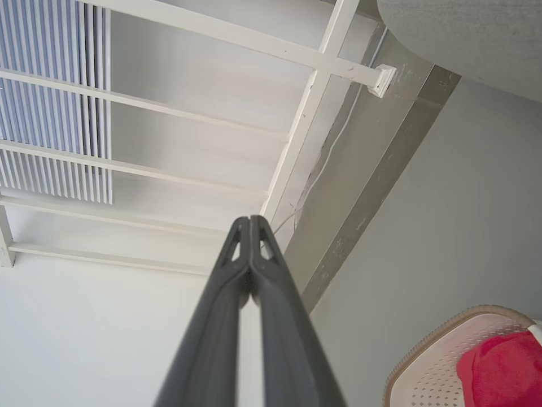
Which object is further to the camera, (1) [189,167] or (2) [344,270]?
(1) [189,167]

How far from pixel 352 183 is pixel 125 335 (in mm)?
920

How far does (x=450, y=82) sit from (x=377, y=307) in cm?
52.7

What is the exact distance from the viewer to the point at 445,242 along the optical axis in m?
0.571

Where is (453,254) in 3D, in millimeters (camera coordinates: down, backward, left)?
(96, -554, -341)

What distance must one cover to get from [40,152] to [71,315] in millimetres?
569

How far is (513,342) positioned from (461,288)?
0.176 meters

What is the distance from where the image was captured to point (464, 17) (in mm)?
236

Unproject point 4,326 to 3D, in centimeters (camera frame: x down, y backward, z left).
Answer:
(41.9, -81.3, 90.0)

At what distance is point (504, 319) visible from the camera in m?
0.344

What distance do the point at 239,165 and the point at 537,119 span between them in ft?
2.663

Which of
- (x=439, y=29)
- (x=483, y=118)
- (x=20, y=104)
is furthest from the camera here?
(x=20, y=104)

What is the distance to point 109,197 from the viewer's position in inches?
36.18

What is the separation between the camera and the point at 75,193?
886 millimetres

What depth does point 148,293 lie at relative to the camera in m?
0.991

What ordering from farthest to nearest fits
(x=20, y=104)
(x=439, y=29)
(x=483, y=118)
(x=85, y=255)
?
(x=85, y=255)
(x=20, y=104)
(x=483, y=118)
(x=439, y=29)

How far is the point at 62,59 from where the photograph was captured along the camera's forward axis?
0.679m

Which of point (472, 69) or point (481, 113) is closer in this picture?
point (472, 69)

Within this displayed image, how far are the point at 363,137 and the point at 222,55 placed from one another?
495 millimetres

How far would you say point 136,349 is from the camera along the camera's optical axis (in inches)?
36.86

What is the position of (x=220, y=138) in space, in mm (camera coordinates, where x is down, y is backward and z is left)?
(-236, -994, 185)

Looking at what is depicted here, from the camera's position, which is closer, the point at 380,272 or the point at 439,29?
the point at 439,29

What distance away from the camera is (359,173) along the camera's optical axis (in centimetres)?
75.8
